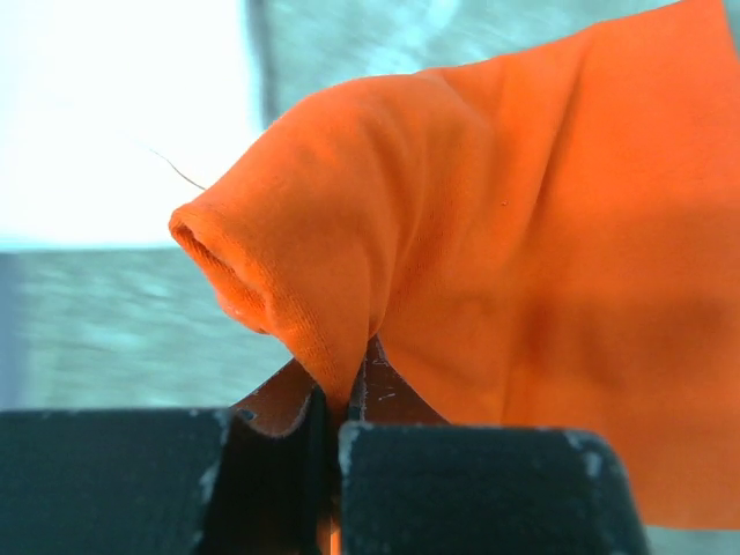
Kindly provide the distance between the surface at (219,398) and the surface at (339,121). Measure in centimeters.
Answer: 23.1 cm.
Camera-wise, the surface at (219,398) or the surface at (426,355), which is closer?
Answer: The surface at (426,355).
How far off is the surface at (258,346) from whoever took this picture in centimeters?
Answer: 27.8 cm.
Compute the norm of the vector from the surface at (495,177) to the surface at (426,355). Measure in centimeters.
Answer: 7.7 cm.
